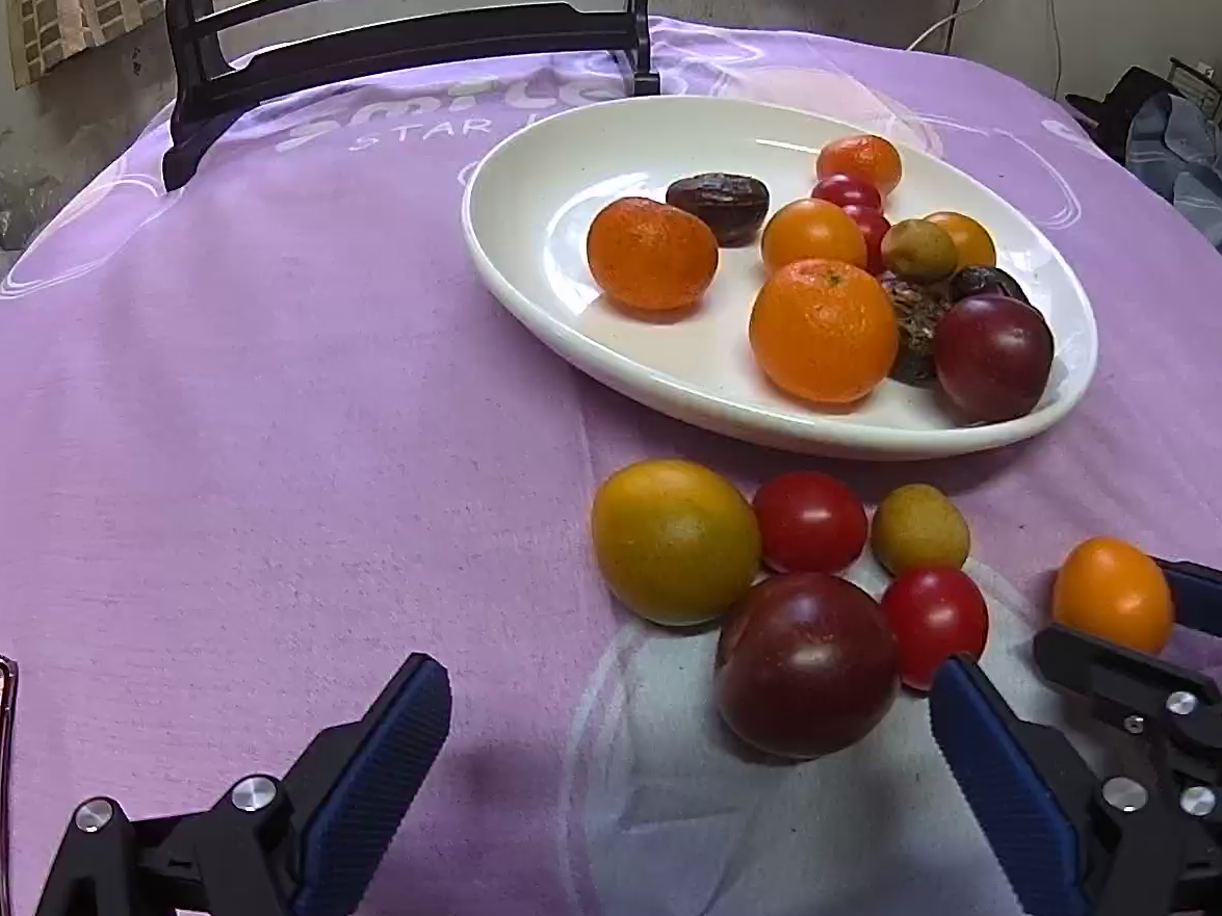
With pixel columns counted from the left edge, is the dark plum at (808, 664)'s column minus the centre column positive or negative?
positive
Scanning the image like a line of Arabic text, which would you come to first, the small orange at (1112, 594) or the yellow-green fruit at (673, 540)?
the small orange
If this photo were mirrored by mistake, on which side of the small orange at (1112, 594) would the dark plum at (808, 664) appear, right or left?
right
